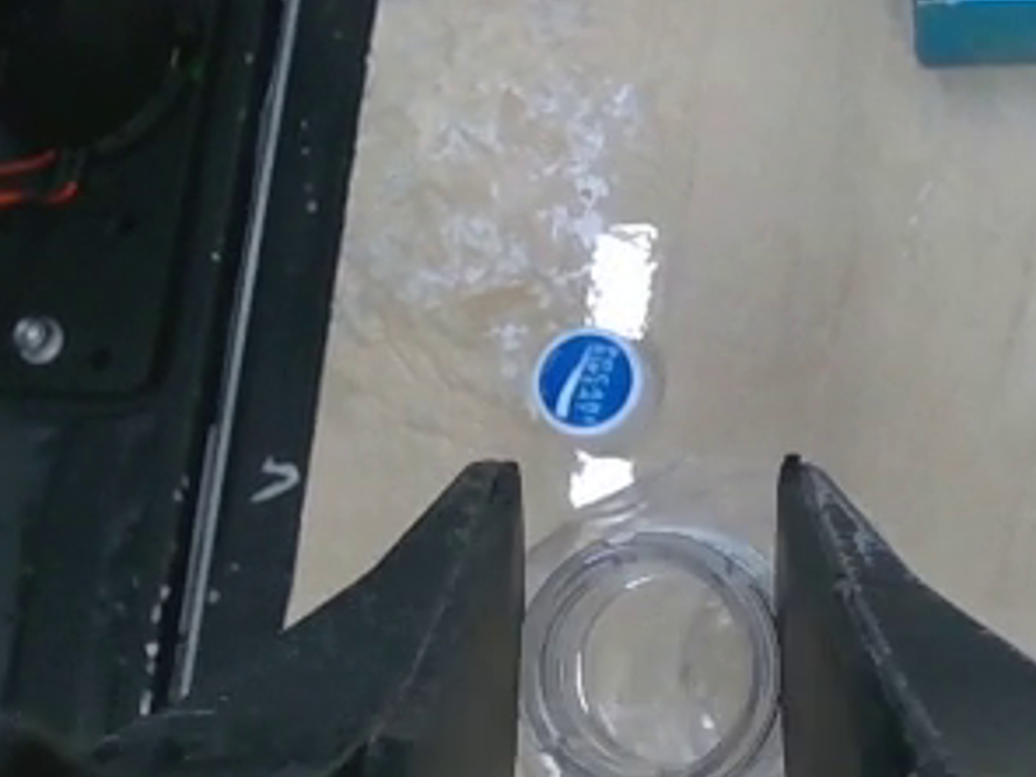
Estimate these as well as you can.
For this image, determine the depth of the blue cap. -> 350 millimeters
Width across the blue cap, please. -> 29 millimeters
